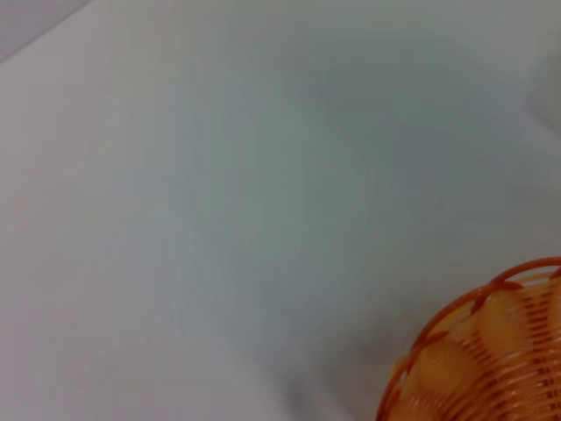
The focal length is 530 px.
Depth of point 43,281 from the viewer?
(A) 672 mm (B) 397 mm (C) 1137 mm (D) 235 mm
D
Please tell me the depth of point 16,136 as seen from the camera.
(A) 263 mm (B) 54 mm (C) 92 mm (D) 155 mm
A
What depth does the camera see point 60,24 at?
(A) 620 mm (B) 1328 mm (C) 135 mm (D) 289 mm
D
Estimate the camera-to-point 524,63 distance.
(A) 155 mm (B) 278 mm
B
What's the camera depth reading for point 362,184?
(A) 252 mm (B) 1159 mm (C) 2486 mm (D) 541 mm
A
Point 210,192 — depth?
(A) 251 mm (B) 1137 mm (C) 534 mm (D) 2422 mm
A
